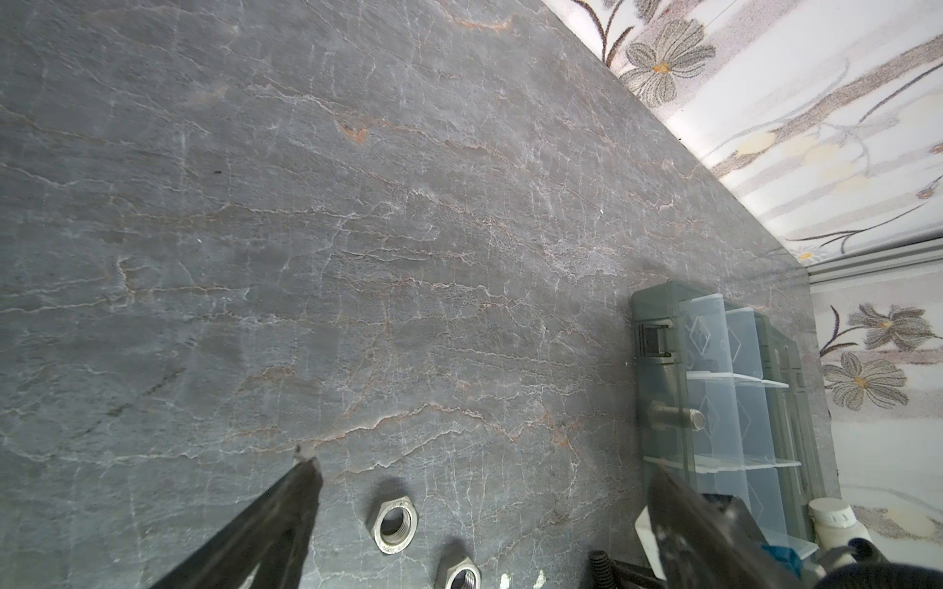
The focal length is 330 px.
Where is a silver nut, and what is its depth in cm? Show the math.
Location: (391, 532)
Edges: (383, 502), (405, 547)
Size in pixels = √((405 - 383)² + (547 - 502)²) = 50 px
Physical size ≈ 2.6 cm
Depth = focal length × physical size / size in pixels = 330 × 2.6 / 50 = 17.2 cm
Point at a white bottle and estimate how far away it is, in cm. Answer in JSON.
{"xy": [836, 524], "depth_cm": 41.0}
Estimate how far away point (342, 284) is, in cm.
19.2
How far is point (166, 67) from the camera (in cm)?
16.8
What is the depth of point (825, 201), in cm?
56.2
